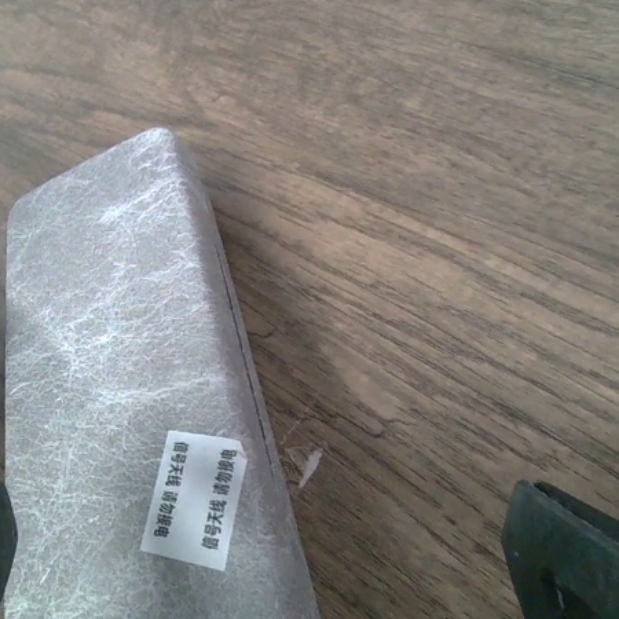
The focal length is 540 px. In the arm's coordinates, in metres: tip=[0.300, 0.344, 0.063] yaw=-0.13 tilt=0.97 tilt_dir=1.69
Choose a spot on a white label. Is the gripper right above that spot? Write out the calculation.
White label: at (196, 495)
Spot straight below the gripper: (286, 525)
Offset right in the image: about -0.019 m
Offset up in the image: about 0.007 m
Image right, in the arm's axes = (cos(yaw), sin(yaw)) = (cos(-0.13), sin(-0.13)) = (0.992, -0.130)
Image up, in the arm's axes = (-sin(yaw), cos(yaw)) = (0.130, 0.992)
Move = offset right * image right + offset up * image up = -0.019 * (0.992, -0.130) + 0.007 * (0.130, 0.992) = (-0.018, 0.009) m
Goal = tip + move = (0.300, 0.344) + (-0.018, 0.009) = (0.282, 0.353) m
Distance to move = sqrt((-0.018)^2 + 0.009^2) = 0.02012 m
Lined up (within 0.02 m)? 0.02012 >= 0.02, so no
